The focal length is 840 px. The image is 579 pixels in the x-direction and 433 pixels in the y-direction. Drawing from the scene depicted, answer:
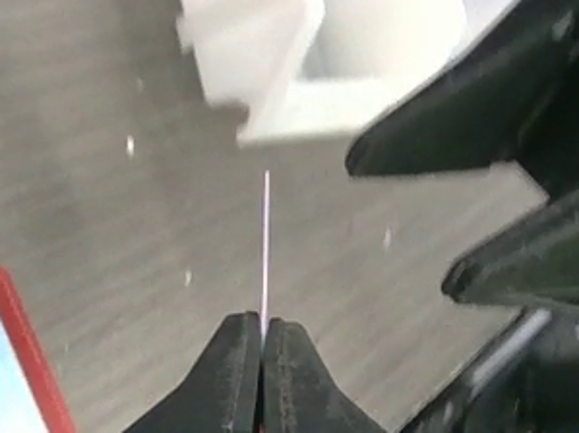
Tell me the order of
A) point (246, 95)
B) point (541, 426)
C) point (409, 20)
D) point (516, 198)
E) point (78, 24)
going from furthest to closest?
point (516, 198)
point (541, 426)
point (409, 20)
point (246, 95)
point (78, 24)

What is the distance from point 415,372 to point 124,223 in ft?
0.710

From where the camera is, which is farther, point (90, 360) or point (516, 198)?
point (516, 198)

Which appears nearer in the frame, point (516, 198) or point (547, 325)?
point (547, 325)

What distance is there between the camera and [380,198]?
49.3 centimetres

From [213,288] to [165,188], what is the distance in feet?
0.166

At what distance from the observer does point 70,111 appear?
1.103 feet

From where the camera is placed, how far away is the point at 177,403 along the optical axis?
101 mm

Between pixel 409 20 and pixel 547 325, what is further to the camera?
pixel 547 325

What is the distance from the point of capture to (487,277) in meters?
0.189

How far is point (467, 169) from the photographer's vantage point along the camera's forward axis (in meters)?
0.246

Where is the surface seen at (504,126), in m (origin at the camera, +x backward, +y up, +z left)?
(-0.239, 0.025, -0.061)

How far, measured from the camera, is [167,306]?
35.4 centimetres

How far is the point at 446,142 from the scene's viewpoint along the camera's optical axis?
9.02 inches

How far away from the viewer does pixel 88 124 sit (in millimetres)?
342

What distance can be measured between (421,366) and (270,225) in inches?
5.61

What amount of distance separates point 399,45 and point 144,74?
14.2cm

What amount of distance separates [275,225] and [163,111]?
83 millimetres

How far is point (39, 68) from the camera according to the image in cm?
33.0

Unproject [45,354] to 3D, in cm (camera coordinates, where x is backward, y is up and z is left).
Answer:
(-30.5, -5.1, 9.0)

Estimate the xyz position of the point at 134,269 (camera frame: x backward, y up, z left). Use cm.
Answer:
(-34.4, -2.2, 6.4)

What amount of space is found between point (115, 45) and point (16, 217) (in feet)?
0.312

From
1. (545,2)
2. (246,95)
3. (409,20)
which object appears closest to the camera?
(545,2)
